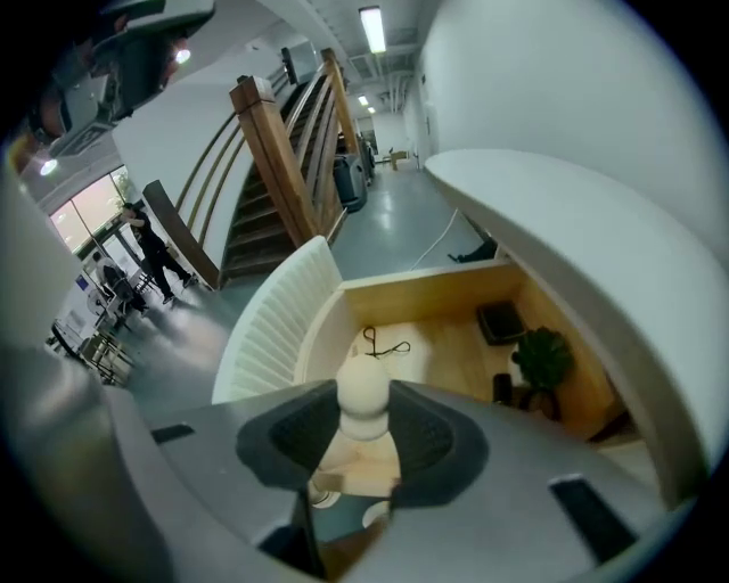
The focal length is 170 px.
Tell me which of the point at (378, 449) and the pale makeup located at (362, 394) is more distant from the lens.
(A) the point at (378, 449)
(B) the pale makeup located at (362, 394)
(A) the point at (378, 449)
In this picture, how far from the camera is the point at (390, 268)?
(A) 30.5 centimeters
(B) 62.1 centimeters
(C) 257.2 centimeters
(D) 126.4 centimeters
(D) 126.4 centimeters
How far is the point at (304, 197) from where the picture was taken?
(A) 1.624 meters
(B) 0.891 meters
(B) 0.891 meters
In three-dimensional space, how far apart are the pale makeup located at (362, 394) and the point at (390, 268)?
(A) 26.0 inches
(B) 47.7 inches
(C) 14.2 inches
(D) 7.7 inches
(B) 47.7 inches
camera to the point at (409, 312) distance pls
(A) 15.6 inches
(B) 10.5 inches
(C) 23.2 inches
(B) 10.5 inches
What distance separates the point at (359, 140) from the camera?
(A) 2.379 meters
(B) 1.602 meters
(A) 2.379 meters
